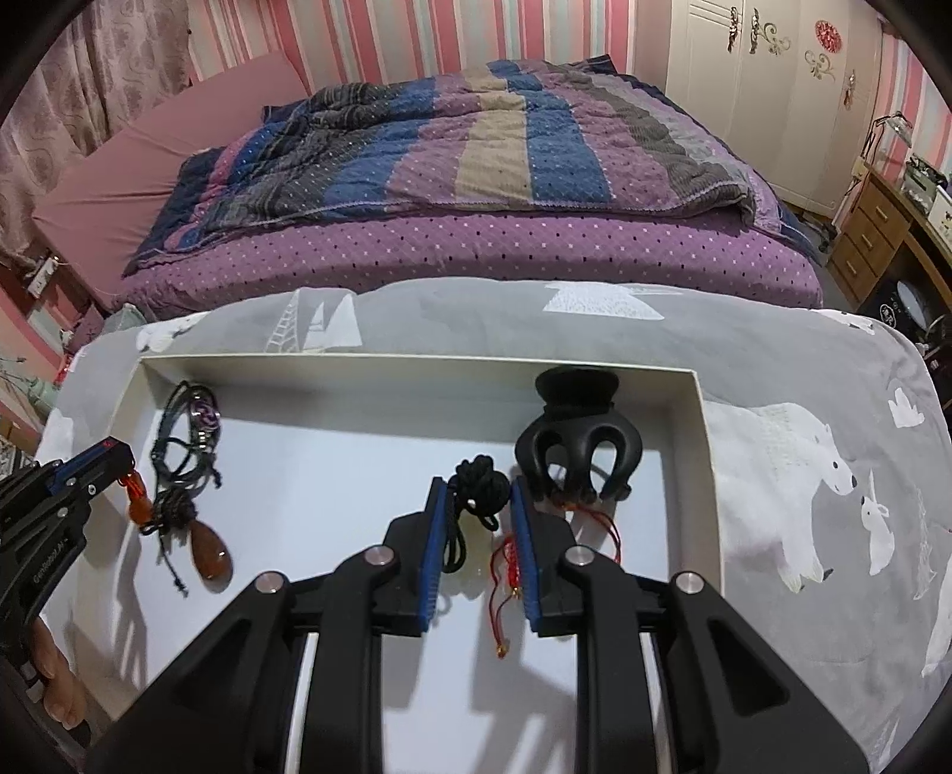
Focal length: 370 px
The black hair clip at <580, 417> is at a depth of 131mm.
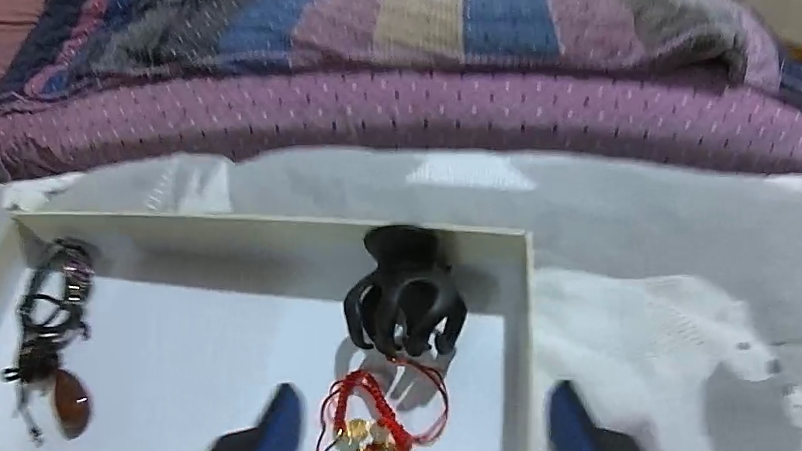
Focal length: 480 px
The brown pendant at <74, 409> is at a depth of 187mm.
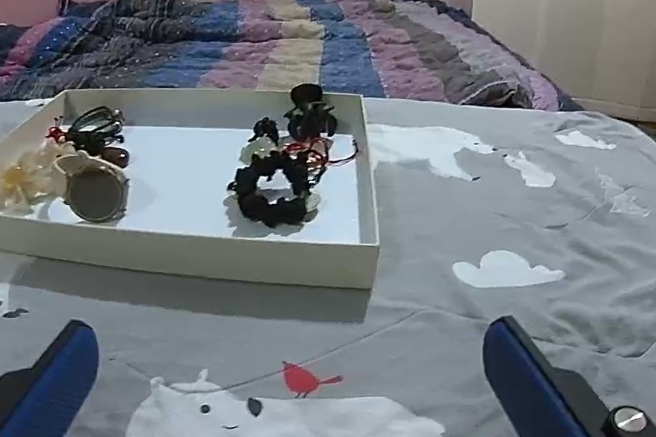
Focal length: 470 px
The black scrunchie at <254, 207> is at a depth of 332mm.
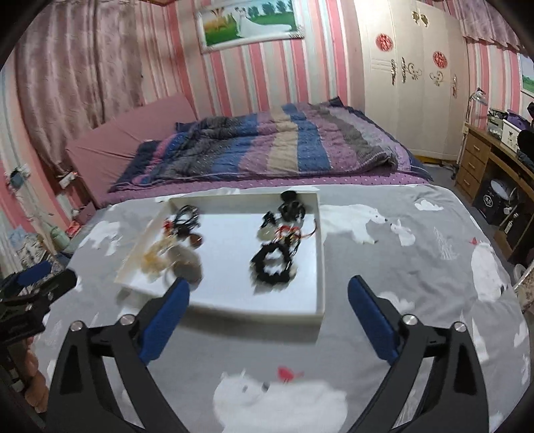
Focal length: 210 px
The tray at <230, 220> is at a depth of 403mm.
